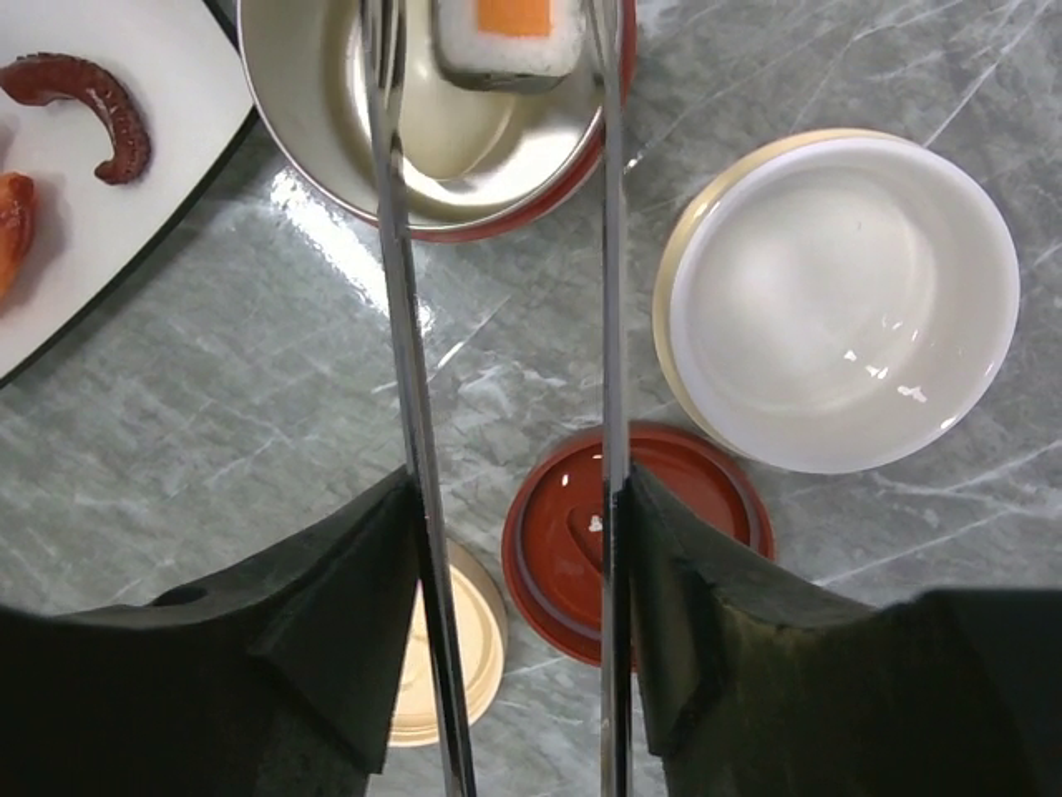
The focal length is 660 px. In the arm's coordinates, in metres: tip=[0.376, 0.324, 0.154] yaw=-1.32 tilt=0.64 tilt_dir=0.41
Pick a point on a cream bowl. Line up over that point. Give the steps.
Cream bowl: pixel (838, 291)
Spot straight below the gripper: (571, 360)
Offset right in the image ≈ 0.103 m
Offset up in the image ≈ 0.032 m
Image right, in the arm's axes = (cos(yaw), sin(yaw)) = (cos(-1.32), sin(-1.32)) = (0.248, -0.969)
Image up, in the arm's axes = (-sin(yaw), cos(yaw)) = (0.969, 0.248)
Move = offset right × image right + offset up × image up = 0.103 × (0.248, -0.969) + 0.032 × (0.969, 0.248) = (0.057, -0.092) m
Target = tip + move = (0.376, 0.324) + (0.057, -0.092) = (0.433, 0.232) m
Distance to move = √(0.057² + (-0.092)²) = 0.108 m
Lined up to begin with (within 0.02 m)? 0.108 ≥ 0.02, so no
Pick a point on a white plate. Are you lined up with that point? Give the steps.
White plate: pixel (168, 48)
Spot straight below the gripper: (571, 360)
Offset right in the image ≈ -0.154 m
Offset up in the image ≈ 0.123 m
Image right, in the arm's axes = (cos(yaw), sin(yaw)) = (cos(-1.32), sin(-1.32)) = (0.248, -0.969)
Image up, in the arm's axes = (-sin(yaw), cos(yaw)) = (0.969, 0.248)
Move = offset right × image right + offset up × image up = -0.154 × (0.248, -0.969) + 0.123 × (0.969, 0.248) = (0.081, 0.180) m
Target = tip + move = (0.376, 0.324) + (0.081, 0.180) = (0.457, 0.504) m
Distance to move = √(0.081² + 0.180²) = 0.197 m
Lined up (within 0.02 m)? 0.197 ≥ 0.02, so no
